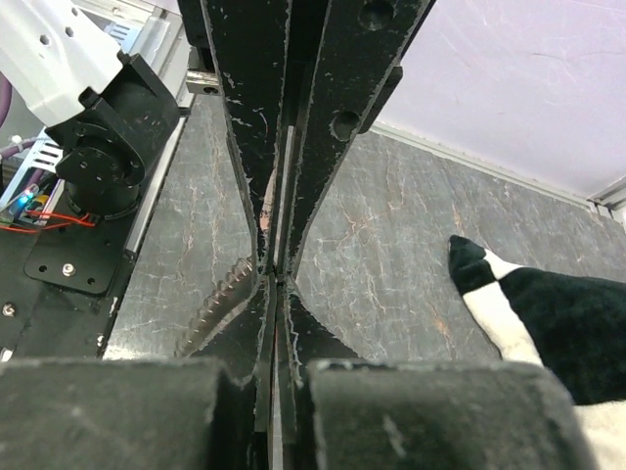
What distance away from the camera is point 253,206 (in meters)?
0.14

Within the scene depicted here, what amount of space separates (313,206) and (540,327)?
0.40m

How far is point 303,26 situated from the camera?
10.7 centimetres

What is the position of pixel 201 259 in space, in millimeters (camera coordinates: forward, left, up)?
(409, 111, -25)

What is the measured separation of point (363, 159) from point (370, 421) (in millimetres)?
550

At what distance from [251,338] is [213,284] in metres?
0.32

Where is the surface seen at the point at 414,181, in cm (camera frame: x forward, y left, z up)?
(58.2, -13.5, 7.2)

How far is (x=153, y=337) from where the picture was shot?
357 mm

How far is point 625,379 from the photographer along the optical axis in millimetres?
385

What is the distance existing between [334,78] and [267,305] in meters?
0.06

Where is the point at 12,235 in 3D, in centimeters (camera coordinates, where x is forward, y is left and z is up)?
(34.4, 26.0, 0.0)

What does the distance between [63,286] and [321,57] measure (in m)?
0.33

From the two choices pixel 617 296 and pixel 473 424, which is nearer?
pixel 473 424

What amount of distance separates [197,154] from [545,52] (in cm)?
46.9

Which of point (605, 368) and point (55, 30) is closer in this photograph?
point (55, 30)

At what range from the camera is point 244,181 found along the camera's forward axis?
132 millimetres

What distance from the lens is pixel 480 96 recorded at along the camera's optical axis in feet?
2.09

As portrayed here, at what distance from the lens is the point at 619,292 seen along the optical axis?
42.5 cm

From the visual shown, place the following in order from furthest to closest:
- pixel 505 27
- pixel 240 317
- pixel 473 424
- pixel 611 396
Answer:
pixel 505 27, pixel 611 396, pixel 240 317, pixel 473 424

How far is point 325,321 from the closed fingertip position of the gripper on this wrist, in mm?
290

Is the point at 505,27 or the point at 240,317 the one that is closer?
the point at 240,317

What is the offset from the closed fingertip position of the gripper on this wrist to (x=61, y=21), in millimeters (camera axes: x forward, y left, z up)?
(104, 145, 152)

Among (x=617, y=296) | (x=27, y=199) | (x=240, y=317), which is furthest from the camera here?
(x=617, y=296)

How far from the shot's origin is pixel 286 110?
0.12 metres

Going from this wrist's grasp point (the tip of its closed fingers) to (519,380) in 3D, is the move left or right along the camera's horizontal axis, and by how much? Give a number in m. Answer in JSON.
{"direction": "right", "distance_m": 0.029}

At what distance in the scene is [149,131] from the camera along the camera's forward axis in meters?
0.30

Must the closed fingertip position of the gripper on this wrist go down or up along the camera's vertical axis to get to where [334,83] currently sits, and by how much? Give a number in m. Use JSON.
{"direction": "up", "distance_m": 0.056}
